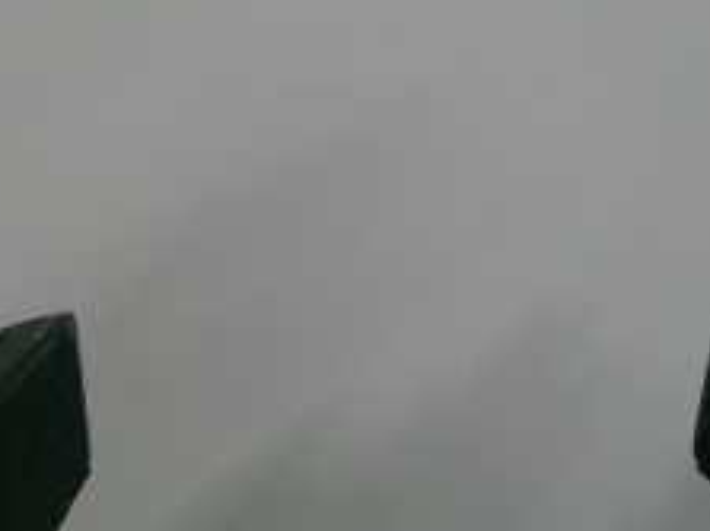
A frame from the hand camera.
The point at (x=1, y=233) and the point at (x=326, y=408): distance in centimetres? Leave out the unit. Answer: 9.5
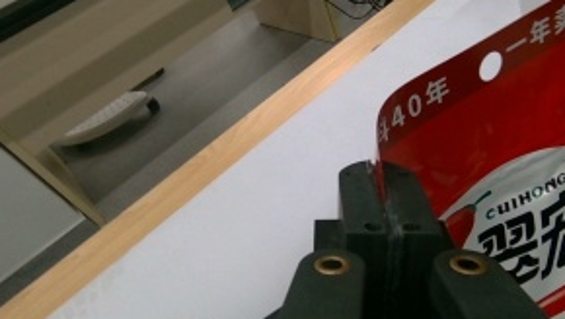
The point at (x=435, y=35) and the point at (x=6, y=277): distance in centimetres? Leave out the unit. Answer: 143.5
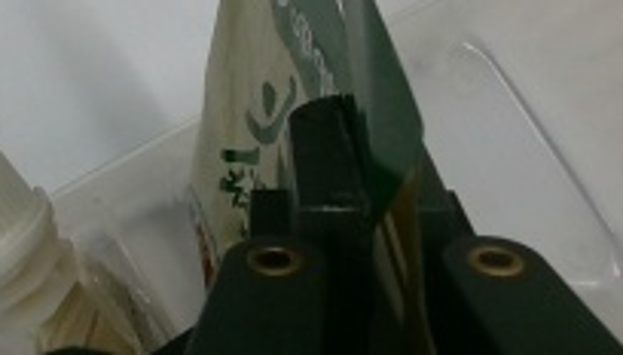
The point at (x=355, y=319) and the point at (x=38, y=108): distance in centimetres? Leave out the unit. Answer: 20.8
